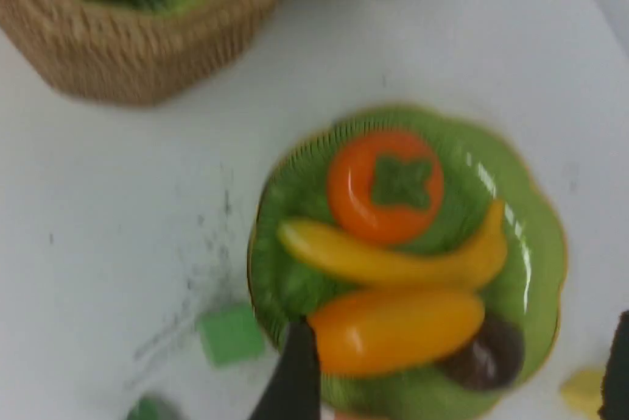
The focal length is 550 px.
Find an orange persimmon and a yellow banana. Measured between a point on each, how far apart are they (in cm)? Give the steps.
Orange persimmon: pixel (386, 180), depth ≈ 39.0 cm
Yellow banana: pixel (359, 263), depth ≈ 39.5 cm
Gap in the image plane ≈ 6.1 cm
Depth gap = 39.5 - 39.0 = 0.5 cm
Distance = sqrt(gap in the image plane^2 + depth gap^2) = sqrt(6.1^2 + 0.5^2) = 6.1 cm
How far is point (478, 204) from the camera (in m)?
0.422
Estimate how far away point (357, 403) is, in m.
0.386
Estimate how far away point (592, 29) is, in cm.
50.8
